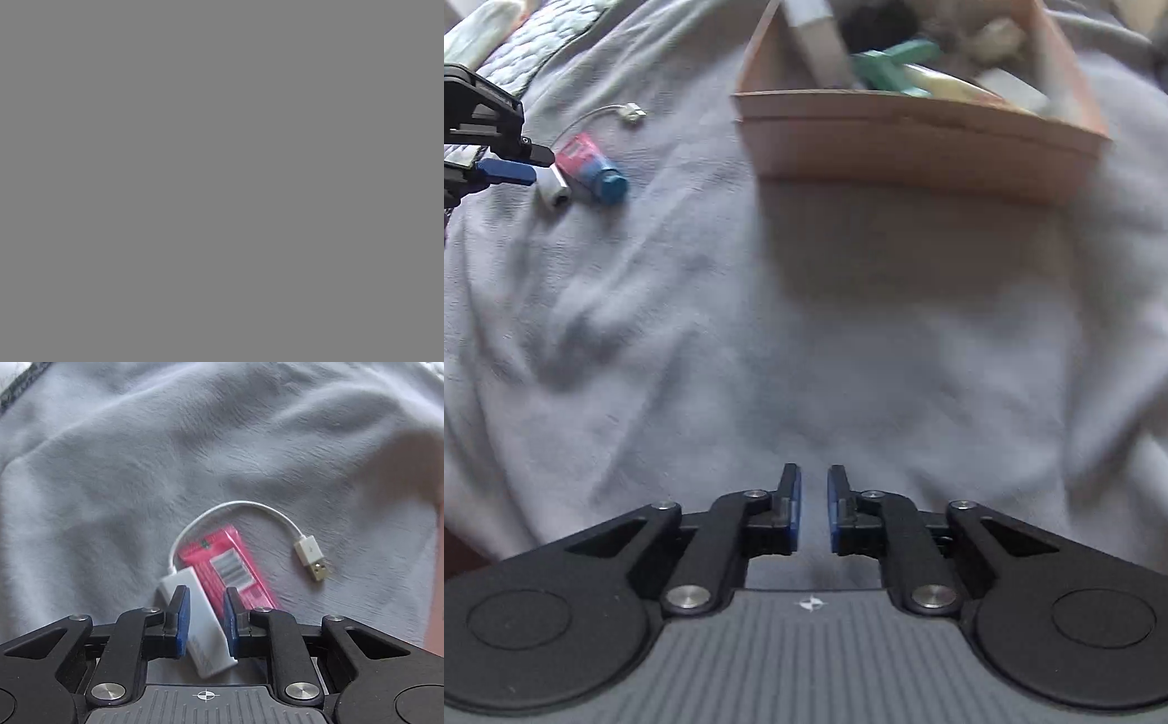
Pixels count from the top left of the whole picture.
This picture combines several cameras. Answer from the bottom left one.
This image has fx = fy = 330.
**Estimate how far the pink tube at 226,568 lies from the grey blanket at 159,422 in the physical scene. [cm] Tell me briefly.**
Straight line: 10.0 cm.

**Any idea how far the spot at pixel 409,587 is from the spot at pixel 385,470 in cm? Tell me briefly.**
About 9.6 cm apart.

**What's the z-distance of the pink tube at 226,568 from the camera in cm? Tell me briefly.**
Somewhere near 19.2 cm.

